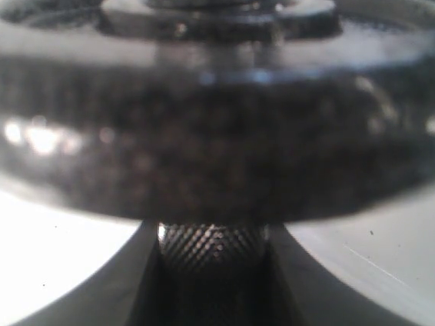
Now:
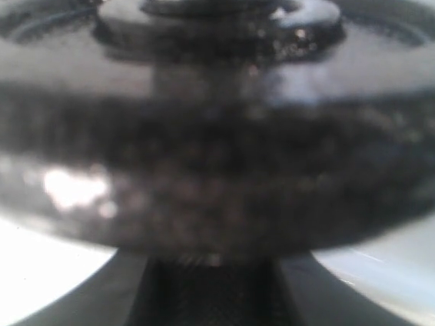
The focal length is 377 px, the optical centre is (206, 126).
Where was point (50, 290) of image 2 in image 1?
[74, 242]
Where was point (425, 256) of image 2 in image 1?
out of view
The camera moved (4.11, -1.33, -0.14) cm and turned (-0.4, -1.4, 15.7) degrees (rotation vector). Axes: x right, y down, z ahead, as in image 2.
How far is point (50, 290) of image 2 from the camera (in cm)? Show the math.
In image 1: (74, 242)
Lens distortion: small
Without the rotation = (74, 242) rotated by (0.4, 1.4, -15.7) degrees = (120, 268)
Parallax in x = 120 − 50 = 70 px
Pixels from centre = 120 − 206 = -86 px
Depth = (focal length × move right − pixels from centre × move ahead) / parallax = (377 × 4.11 − (-86) × (-0.14)) / 70 = (1549.47 − 12.04) / 70 = 1537.43 / 70 = 22.0 cm
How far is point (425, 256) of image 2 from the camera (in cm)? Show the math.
In image 1: out of view, so can't triangulate
Depth by eye ≈ 17.6 cm
